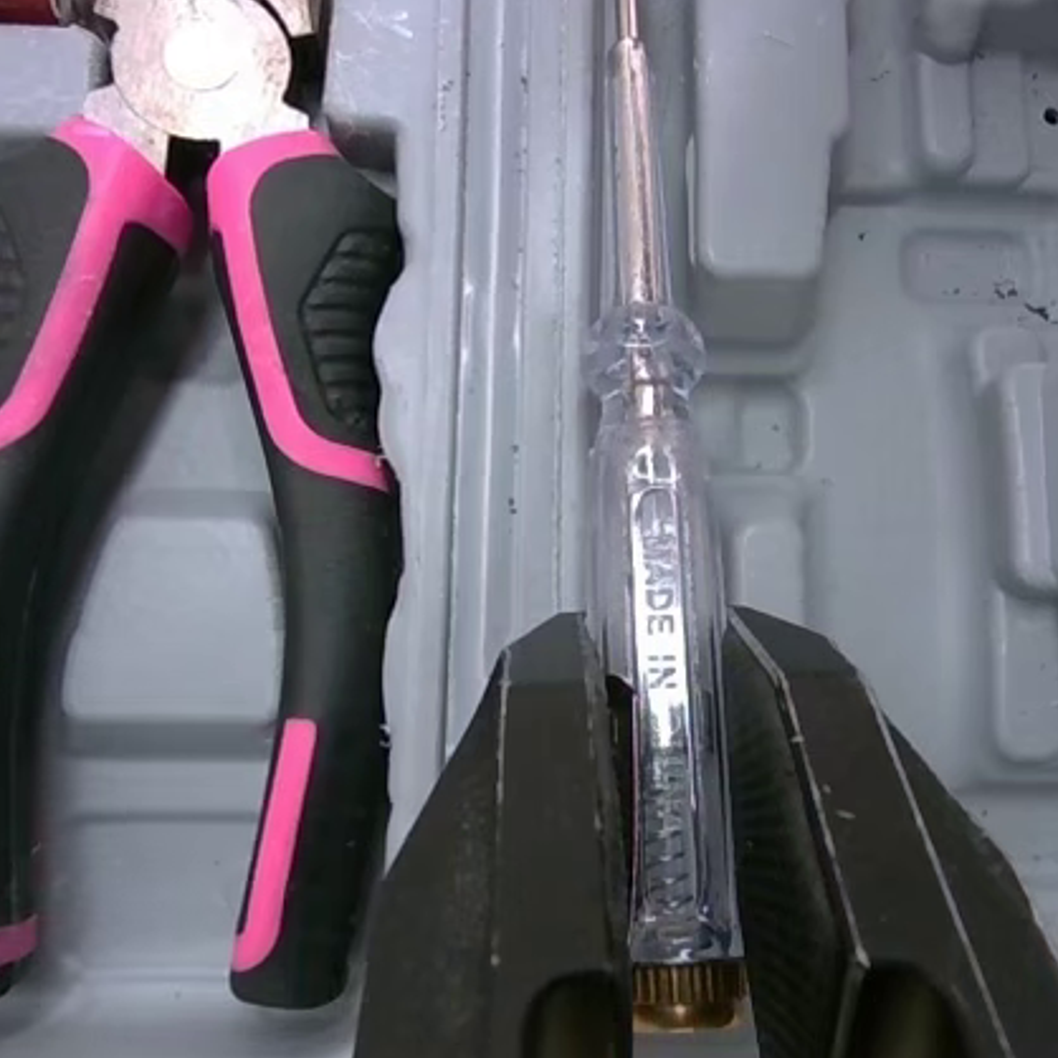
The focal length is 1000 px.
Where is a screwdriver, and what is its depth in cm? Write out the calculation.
Position in the image: (654, 525)
Edges: (593, 513), (706, 507)
Span in the image = sqrt((706 - 593)^2 + (513 - 507)^2) = 113 px
Actual span: about 1.2 cm
Depth = focal length * actual span / span in the image = 1000 * 1.2 / 113 = 10.6 cm
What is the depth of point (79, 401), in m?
0.12
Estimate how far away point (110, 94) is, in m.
0.12
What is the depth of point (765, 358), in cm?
13.6
